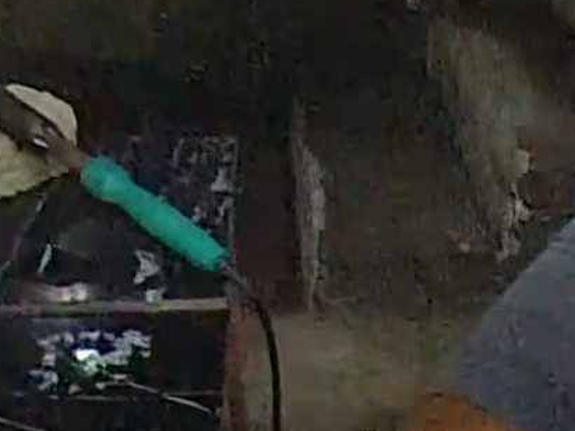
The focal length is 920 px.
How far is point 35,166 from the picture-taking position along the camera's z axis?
80.0 centimetres

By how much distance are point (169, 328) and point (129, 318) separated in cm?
3.1

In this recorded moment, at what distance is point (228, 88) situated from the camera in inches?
31.13

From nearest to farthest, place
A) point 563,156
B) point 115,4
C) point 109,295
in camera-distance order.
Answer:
point 563,156, point 109,295, point 115,4

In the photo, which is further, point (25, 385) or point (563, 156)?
point (25, 385)

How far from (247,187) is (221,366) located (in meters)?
0.33

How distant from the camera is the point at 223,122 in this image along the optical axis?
0.83 meters

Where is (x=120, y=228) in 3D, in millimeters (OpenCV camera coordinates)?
(-118, 11, 702)

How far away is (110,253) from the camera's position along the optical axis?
0.70 m

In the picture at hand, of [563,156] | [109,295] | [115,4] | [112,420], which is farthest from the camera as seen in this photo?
[115,4]

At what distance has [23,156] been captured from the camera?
0.80m

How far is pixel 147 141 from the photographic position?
0.86m

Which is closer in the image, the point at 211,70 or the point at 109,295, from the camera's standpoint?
the point at 109,295

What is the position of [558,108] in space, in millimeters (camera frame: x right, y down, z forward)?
(140, -56, 466)

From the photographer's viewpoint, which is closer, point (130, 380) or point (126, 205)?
point (130, 380)

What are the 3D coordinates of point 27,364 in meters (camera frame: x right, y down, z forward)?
(-0.160, 0.095, 0.601)

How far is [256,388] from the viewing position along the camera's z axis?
22.08 inches

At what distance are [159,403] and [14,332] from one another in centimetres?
12.4

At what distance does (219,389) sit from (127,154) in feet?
1.22

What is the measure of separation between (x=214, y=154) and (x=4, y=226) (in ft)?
0.61

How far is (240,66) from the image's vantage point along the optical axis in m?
0.76

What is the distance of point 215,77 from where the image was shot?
78.7cm

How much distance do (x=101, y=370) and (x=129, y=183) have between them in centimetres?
17.7
